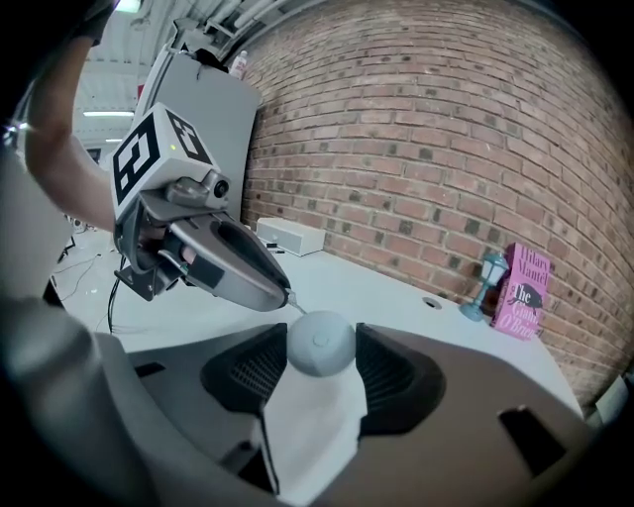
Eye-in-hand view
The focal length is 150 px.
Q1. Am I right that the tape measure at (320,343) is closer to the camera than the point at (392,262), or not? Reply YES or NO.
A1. YES

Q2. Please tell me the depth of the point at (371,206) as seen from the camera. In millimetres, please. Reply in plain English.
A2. From the viewpoint of this photo, the point at (371,206) is 465 millimetres away.

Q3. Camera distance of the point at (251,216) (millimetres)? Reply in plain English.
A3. The range from the camera to the point at (251,216) is 822 millimetres.

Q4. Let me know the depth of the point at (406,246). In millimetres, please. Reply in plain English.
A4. The estimated depth of the point at (406,246) from the camera is 430 millimetres.

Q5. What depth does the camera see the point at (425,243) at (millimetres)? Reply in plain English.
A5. The camera sees the point at (425,243) at a depth of 398 millimetres.

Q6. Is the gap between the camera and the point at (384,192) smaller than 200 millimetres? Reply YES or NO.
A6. NO

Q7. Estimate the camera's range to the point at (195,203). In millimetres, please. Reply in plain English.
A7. The z-distance from the camera to the point at (195,203) is 99 millimetres.

